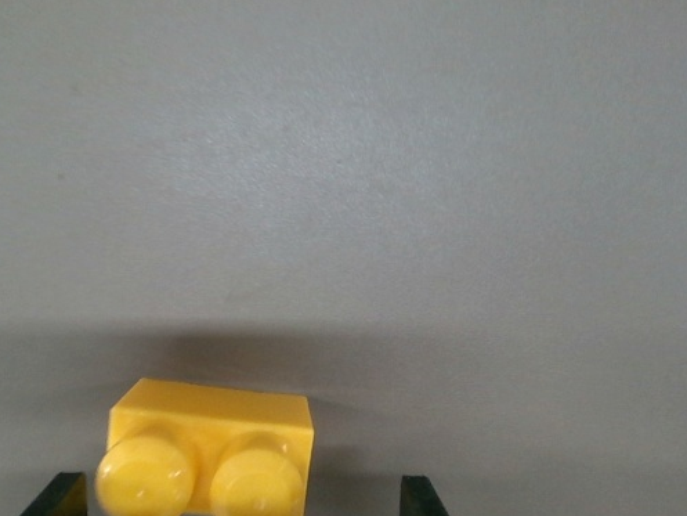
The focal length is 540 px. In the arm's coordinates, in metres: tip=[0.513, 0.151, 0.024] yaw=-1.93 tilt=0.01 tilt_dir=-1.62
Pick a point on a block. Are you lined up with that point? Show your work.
Block: pixel (209, 461)
Spot straight below the gripper: (245, 488)
Offset right in the picture ~ -0.010 m
Offset up in the picture ~ 0.011 m
Picture right, in the arm's axes = (cos(yaw), sin(yaw)) = (cos(-1.93), sin(-1.93)) = (-0.352, -0.936)
Picture up, in the arm's axes = (-sin(yaw), cos(yaw)) = (0.936, -0.352)
Move = offset right * picture right + offset up * picture up = -0.010 * (-0.352, -0.936) + 0.011 * (0.936, -0.352) = (0.014, 0.005) m
New position = tip + move = (0.513, 0.151) + (0.014, 0.005) = (0.527, 0.156) m
Length of the move = sqrt(0.014**2 + 0.005**2) = 0.015 m
Lined up (within 0.02 m)? 0.015 < 0.02, so yes
